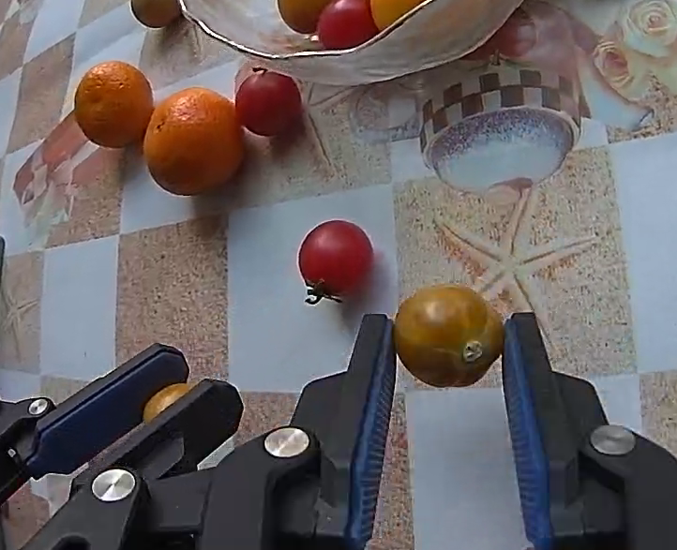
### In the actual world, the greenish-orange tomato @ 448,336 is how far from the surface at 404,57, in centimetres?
7.5 centimetres

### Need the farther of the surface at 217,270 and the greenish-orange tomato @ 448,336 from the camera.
The surface at 217,270

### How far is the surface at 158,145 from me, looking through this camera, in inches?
7.4 inches

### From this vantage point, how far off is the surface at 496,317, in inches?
4.7 inches

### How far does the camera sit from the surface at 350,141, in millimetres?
186 millimetres

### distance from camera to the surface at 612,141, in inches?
5.6 inches

